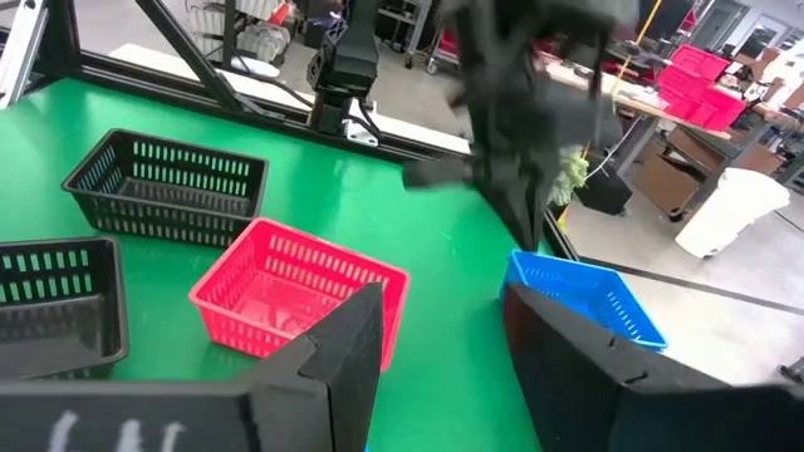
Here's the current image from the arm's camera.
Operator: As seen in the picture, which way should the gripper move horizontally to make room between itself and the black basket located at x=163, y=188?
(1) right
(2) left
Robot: 1
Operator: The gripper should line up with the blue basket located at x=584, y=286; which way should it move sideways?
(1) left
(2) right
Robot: 2
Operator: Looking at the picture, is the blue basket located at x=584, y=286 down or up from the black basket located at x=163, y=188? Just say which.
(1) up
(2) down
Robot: 2
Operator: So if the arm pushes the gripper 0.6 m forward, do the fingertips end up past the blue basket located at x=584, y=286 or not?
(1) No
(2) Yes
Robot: 2
